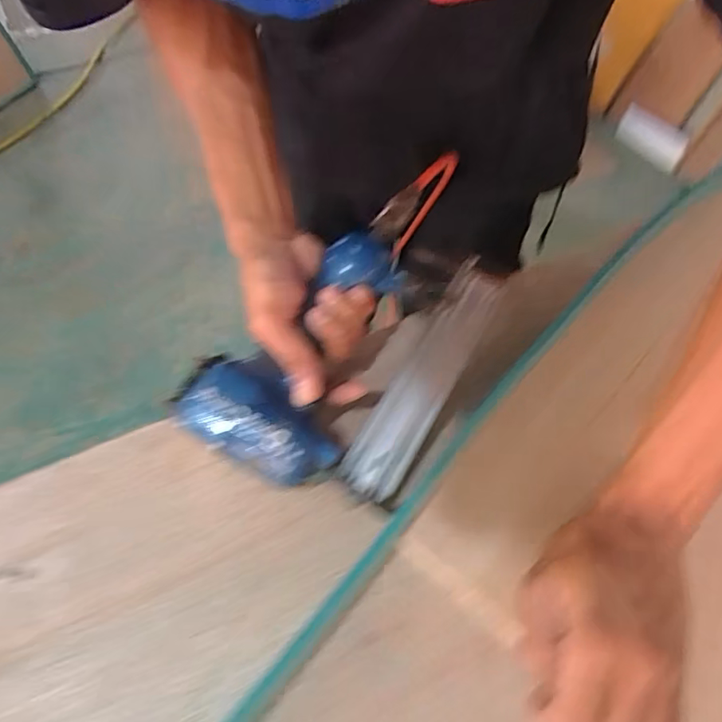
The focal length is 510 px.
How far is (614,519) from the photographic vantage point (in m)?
0.30

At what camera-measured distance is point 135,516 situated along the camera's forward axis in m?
0.37

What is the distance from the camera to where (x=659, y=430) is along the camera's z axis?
29.3cm

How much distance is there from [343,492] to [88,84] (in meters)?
2.24

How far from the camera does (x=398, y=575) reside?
34.0 cm

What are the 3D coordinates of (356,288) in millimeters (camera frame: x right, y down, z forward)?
(-3, -53, 375)

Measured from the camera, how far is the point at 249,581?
34.6cm

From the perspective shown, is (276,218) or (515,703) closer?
(515,703)

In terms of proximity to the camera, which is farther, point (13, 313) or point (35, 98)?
point (35, 98)

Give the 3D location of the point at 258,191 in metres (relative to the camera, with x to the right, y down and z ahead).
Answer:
(-0.078, -0.130, 0.388)

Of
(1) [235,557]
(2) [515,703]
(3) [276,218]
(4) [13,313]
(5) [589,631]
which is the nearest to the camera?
(5) [589,631]

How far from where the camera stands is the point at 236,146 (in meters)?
0.39

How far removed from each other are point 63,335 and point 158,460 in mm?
1353

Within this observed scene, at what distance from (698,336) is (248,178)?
31.9 cm

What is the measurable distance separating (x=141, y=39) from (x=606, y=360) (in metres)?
2.42

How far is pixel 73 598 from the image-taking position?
33.8cm

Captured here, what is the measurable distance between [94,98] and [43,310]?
3.103ft

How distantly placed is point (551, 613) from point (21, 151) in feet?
7.36

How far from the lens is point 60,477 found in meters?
0.38

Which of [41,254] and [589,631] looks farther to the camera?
[41,254]

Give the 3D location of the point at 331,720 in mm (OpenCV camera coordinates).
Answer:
(-18, 213, 300)

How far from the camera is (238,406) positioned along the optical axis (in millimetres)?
342

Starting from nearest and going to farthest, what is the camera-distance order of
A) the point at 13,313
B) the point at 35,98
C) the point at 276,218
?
the point at 276,218 < the point at 13,313 < the point at 35,98
